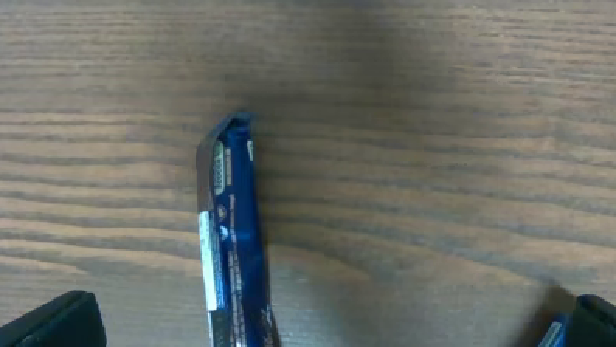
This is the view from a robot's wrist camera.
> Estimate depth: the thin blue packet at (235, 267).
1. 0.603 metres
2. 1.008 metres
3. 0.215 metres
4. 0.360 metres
3. 0.215 metres
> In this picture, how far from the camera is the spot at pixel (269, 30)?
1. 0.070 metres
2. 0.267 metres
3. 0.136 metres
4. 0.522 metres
2. 0.267 metres
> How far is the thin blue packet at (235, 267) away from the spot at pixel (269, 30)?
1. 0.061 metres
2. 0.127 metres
2. 0.127 metres
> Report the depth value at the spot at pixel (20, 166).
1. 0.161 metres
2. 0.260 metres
2. 0.260 metres
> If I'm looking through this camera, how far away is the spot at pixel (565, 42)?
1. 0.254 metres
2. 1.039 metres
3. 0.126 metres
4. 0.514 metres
1. 0.254 metres
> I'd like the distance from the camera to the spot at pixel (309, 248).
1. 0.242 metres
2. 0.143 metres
1. 0.242 metres
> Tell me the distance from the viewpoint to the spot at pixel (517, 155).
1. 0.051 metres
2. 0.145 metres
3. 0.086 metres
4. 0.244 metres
4. 0.244 metres
